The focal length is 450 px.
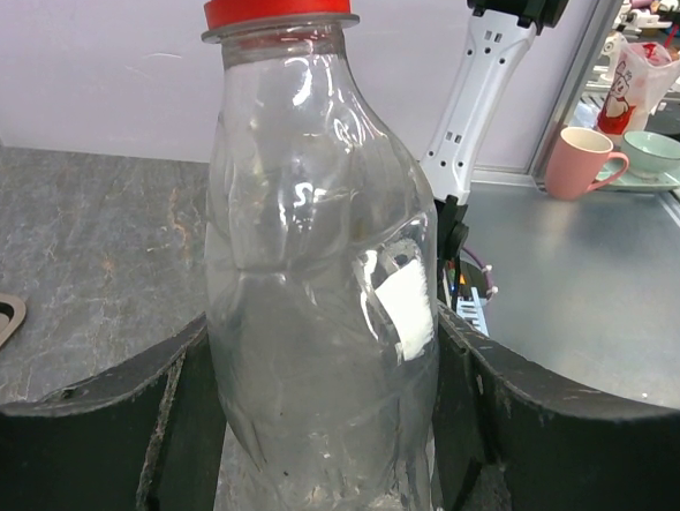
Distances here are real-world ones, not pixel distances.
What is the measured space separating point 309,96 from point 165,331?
497mm

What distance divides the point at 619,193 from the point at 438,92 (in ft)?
1.266

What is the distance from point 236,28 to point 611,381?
22.95 inches

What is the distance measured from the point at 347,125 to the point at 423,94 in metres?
0.713

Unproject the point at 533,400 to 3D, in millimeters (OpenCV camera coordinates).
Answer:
(31, 23, 72)

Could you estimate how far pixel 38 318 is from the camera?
52.8cm

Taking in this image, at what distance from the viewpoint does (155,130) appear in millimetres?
803

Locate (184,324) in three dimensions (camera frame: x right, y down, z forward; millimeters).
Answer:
(-186, 83, 539)

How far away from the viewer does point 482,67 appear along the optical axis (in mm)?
444

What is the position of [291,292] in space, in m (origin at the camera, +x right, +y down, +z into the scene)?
(-0.010, 0.007, 0.092)

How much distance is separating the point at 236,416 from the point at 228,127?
0.064 meters

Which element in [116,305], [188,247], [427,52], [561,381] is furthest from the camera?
[427,52]

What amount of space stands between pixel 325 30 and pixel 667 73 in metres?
1.007

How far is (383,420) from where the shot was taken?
10.3cm

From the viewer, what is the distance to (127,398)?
0.240 feet

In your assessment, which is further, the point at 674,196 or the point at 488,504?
the point at 674,196

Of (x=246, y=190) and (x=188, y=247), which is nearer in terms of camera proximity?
(x=246, y=190)

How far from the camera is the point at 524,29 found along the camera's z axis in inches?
16.64

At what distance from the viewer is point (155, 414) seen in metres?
0.079

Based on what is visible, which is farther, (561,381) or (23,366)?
(23,366)

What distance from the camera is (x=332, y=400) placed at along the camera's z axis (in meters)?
0.097

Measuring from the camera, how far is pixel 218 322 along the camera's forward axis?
10.0 cm

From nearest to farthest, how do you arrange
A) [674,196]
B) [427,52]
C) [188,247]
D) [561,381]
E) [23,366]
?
[561,381], [23,366], [188,247], [427,52], [674,196]
